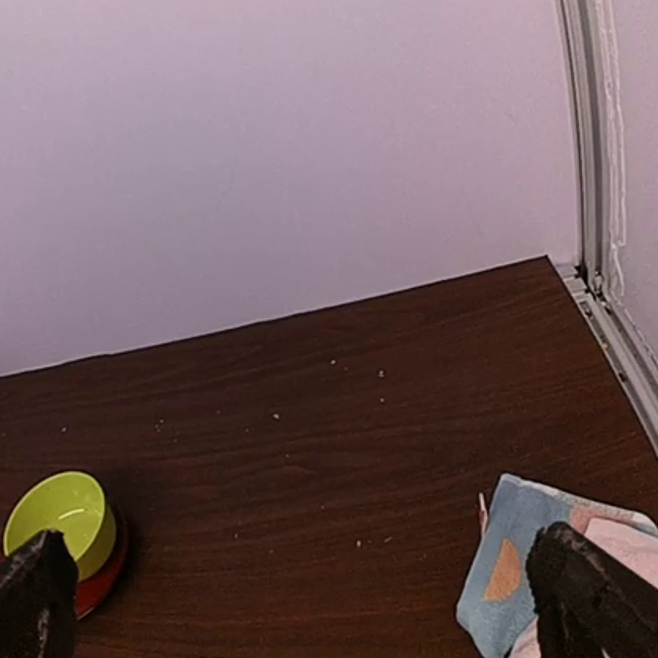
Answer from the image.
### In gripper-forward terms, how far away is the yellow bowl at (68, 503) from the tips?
about 26.3 cm

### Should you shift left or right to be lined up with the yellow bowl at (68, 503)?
left

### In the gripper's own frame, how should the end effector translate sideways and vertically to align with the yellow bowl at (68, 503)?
left: 21.8 cm, then down: 28.8 cm

